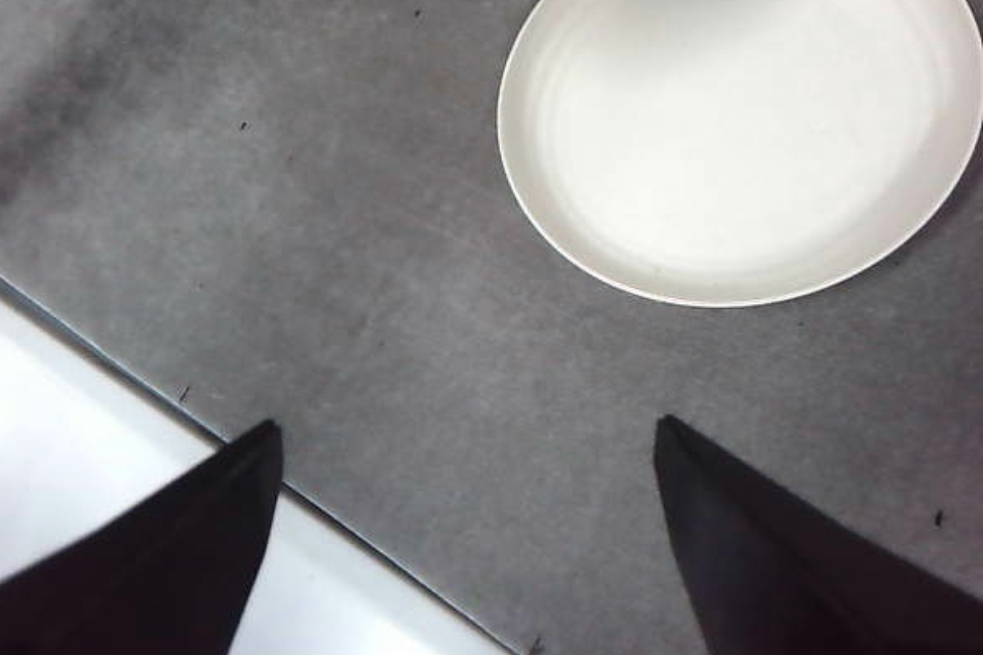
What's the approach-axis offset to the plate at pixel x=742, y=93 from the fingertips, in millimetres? ~254 millimetres.
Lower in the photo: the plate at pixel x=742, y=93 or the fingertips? The fingertips.
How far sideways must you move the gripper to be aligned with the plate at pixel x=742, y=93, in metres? Right 0.129 metres.
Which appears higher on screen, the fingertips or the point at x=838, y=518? The fingertips.
